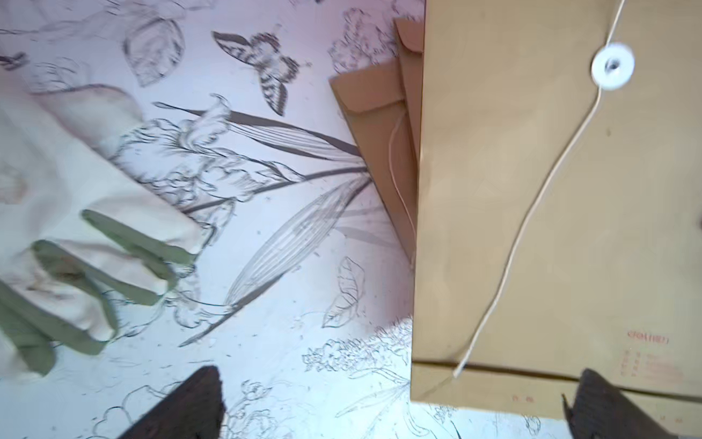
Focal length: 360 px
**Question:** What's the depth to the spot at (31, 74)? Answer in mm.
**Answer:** 314

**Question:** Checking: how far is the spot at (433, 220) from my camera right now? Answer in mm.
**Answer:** 255

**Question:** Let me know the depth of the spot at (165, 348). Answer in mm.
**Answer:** 324

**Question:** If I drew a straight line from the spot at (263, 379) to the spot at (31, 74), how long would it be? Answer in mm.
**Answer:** 297

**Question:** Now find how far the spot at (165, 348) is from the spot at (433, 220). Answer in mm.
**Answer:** 236

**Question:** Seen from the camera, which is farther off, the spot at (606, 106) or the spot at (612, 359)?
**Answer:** spot at (612, 359)

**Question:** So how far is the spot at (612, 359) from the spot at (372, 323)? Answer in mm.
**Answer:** 212

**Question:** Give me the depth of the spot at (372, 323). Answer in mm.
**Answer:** 380

